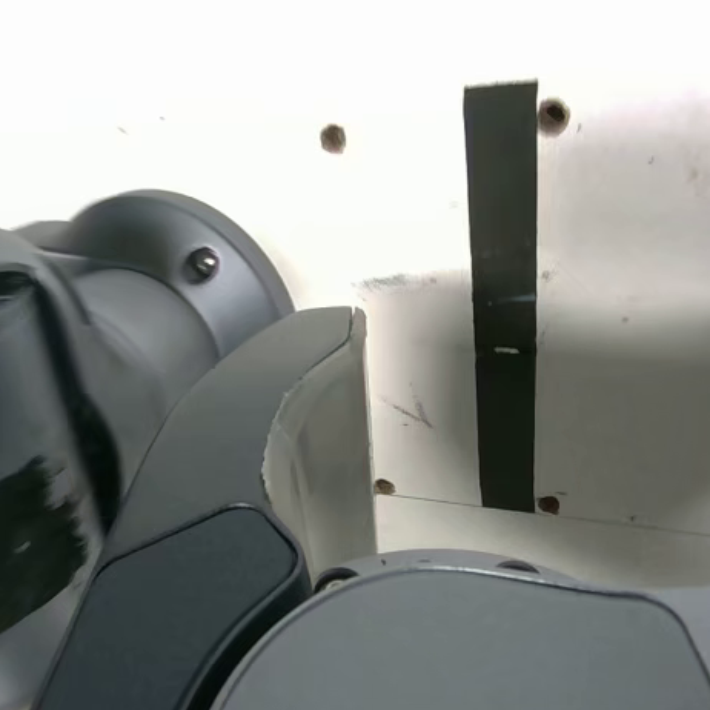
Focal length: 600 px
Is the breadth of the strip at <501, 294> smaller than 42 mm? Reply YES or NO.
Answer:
YES
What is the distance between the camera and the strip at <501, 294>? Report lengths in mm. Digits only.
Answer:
191
